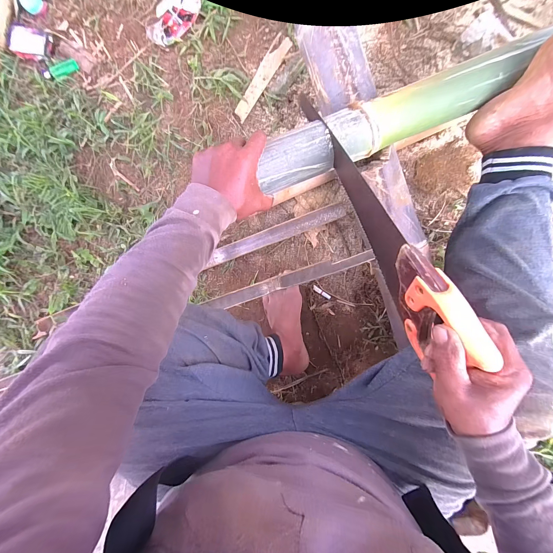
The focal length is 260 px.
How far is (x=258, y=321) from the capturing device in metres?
0.620

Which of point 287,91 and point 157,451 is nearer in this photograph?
point 157,451

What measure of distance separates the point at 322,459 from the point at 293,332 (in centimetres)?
26.5

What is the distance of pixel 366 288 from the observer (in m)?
0.578

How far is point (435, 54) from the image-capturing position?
56.1cm

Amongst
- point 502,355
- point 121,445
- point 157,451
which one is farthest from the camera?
point 157,451

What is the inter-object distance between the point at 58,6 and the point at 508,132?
1.086 metres

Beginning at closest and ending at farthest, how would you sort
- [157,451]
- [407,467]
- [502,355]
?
[502,355] < [157,451] < [407,467]

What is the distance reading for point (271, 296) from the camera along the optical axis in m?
0.589

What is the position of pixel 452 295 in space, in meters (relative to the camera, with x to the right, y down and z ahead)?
(0.173, 0.019, 0.256)

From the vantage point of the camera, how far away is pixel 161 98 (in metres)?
0.627

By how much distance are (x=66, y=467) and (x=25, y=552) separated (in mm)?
36

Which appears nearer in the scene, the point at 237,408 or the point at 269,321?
the point at 237,408

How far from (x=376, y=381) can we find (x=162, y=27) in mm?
926

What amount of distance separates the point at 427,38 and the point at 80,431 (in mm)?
862

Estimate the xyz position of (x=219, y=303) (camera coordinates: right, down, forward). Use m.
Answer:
(-0.114, 0.055, 0.526)

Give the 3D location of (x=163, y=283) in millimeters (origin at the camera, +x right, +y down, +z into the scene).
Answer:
(-117, 7, 270)

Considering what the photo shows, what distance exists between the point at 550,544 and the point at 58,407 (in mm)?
402

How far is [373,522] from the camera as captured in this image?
215 mm

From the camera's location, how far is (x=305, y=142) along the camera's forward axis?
1.212 ft

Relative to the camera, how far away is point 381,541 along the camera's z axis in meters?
0.196

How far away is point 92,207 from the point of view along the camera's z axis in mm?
675

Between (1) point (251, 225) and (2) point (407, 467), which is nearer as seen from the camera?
(2) point (407, 467)
